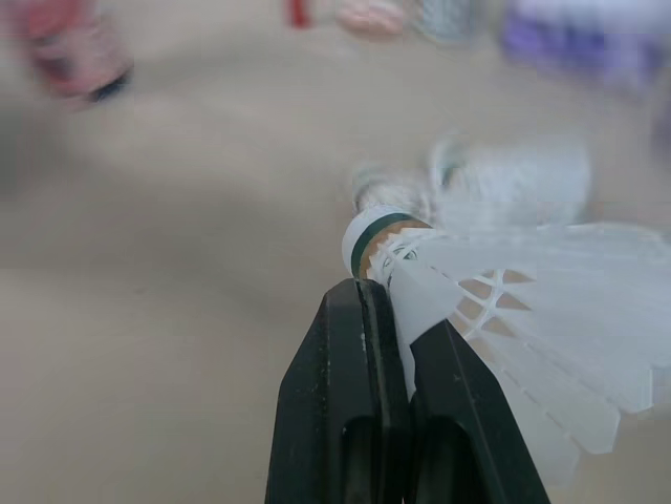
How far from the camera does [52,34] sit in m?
0.28

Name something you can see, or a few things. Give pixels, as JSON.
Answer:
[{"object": "shuttlecock", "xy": [503, 284]}]

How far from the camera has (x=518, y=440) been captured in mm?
57

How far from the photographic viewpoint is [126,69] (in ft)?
1.12

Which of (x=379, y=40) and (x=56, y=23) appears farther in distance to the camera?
(x=379, y=40)

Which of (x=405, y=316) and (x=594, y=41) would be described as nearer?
(x=405, y=316)

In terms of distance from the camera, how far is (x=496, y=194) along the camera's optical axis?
24.6cm

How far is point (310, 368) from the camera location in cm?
6.5

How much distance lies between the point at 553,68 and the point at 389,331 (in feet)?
1.26

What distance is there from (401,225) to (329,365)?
5.2 cm

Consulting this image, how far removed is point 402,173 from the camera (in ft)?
0.90

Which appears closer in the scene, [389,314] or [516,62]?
[389,314]

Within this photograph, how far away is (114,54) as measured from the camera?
1.027ft

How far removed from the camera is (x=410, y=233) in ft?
0.33

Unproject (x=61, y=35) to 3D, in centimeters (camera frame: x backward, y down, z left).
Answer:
(-28.6, -15.4, 19.4)

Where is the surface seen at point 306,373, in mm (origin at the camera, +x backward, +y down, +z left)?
(-64, 19, 5)

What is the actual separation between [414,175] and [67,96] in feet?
0.89
